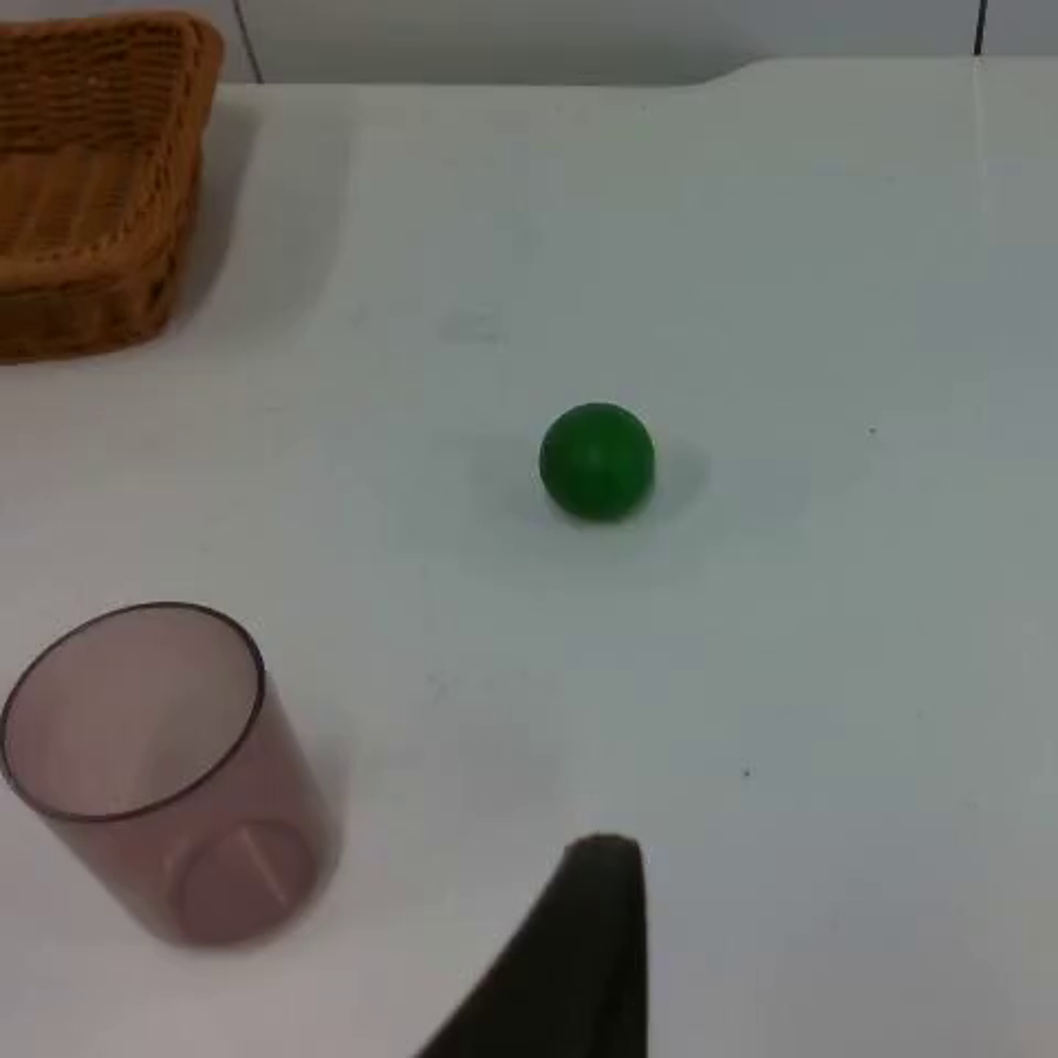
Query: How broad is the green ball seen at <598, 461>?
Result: Approximately 4.5 centimetres.
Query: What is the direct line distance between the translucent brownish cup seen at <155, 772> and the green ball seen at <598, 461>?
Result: Approximately 18.8 centimetres.
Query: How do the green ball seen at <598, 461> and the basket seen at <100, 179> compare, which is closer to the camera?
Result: The green ball.
